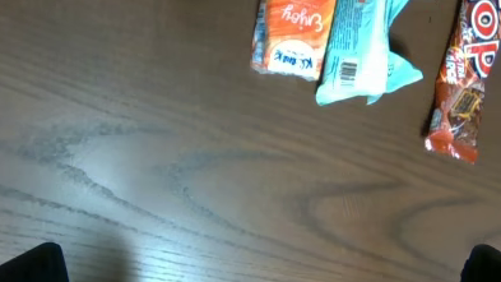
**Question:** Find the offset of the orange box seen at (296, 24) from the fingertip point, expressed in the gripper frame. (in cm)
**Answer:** The orange box seen at (296, 24) is 2.4 cm right, 0.3 cm up and 22.6 cm forward.

